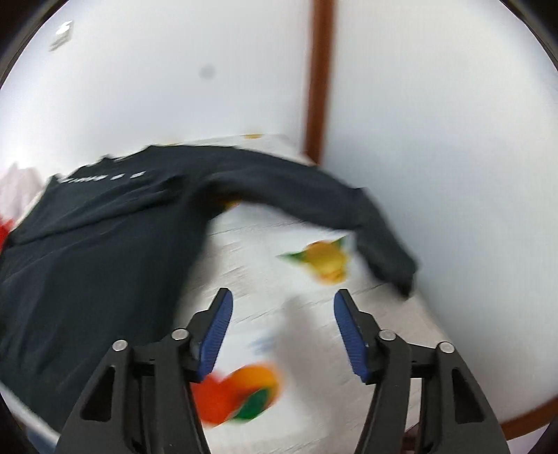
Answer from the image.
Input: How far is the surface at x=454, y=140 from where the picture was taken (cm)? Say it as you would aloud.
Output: twenty-three centimetres
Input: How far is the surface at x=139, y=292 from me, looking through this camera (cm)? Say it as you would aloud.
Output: seventeen centimetres
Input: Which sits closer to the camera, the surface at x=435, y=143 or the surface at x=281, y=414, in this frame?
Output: the surface at x=281, y=414
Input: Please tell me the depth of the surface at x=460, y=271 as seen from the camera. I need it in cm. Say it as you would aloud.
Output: twenty-six centimetres
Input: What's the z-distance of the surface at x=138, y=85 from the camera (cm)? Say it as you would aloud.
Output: thirty-nine centimetres
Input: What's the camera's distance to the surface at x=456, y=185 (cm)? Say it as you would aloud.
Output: twenty-five centimetres
